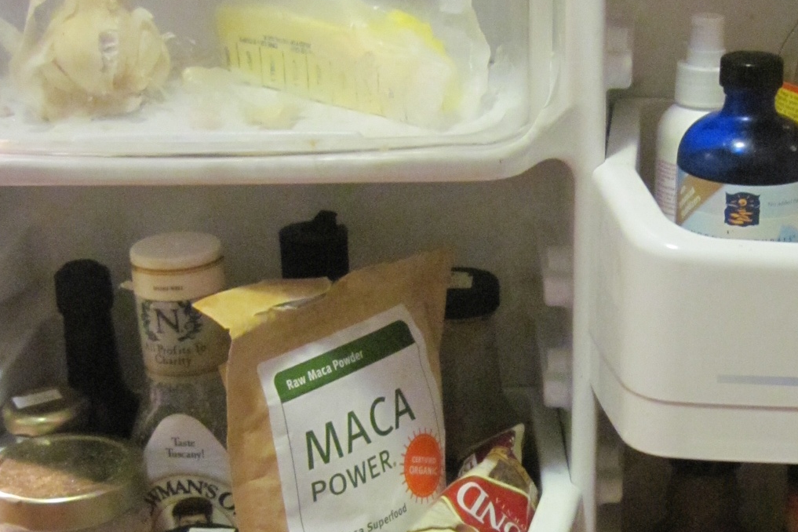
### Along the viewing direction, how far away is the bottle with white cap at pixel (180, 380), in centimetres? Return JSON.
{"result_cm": 104.5}

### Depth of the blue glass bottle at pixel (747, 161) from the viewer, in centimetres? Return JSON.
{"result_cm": 92.2}

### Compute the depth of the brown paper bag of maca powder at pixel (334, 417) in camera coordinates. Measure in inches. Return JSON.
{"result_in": 39.2}

